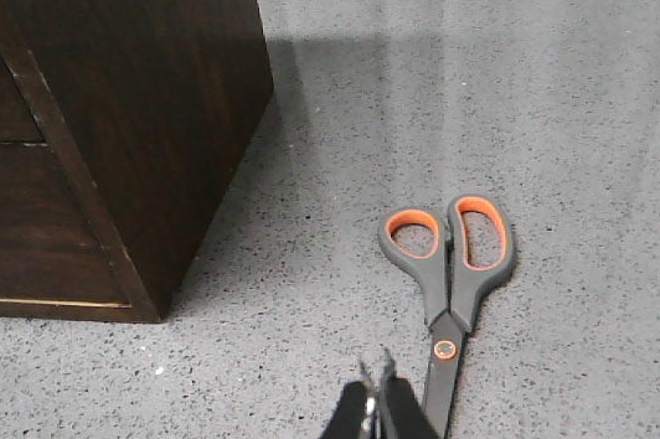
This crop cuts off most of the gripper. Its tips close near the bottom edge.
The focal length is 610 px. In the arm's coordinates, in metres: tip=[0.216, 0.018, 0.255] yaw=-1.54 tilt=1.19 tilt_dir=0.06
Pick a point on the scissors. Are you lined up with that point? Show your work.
Scissors: pixel (452, 303)
Going straight down, the gripper lands: below the picture
Error right in the picture ≈ 0.029 m
Error up in the picture ≈ 0.149 m
Picture right, in the arm's axes = (cos(yaw), sin(yaw)) = (cos(-1.54), sin(-1.54)) = (0.031, -1.000)
Picture up, in the arm's axes = (-sin(yaw), cos(yaw)) = (1.000, 0.031)
Move = error right × picture right + error up × picture up = 0.029 × (0.031, -1.000) + 0.149 × (1.000, 0.031) = (0.150, -0.024) m
New position = tip + move = (0.216, 0.018) + (0.150, -0.024) = (0.366, -0.006) m
Distance to move = √(0.150² + (-0.024)²) = 0.152 m
Lined up (within 0.02 m)? 0.152 ≥ 0.02, so no
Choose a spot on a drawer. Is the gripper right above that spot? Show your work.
Drawer: pixel (3, 118)
Going straight down, the gripper lands: below the picture
Error right in the picture ≈ -0.143 m
Error up in the picture ≈ 0.153 m
Picture right, in the arm's axes = (cos(yaw), sin(yaw)) = (cos(-1.54), sin(-1.54)) = (0.031, -1.000)
Picture up, in the arm's axes = (-sin(yaw), cos(yaw)) = (1.000, 0.031)
Move = error right × picture right + error up × picture up = -0.143 × (0.031, -1.000) + 0.153 × (1.000, 0.031) = (0.149, 0.148) m
New position = tip + move = (0.216, 0.018) + (0.149, 0.148) = (0.365, 0.166) m
Distance to move = √(0.149² + 0.148²) = 0.210 m
Lined up (within 0.02 m)? 0.210 ≥ 0.02, so no
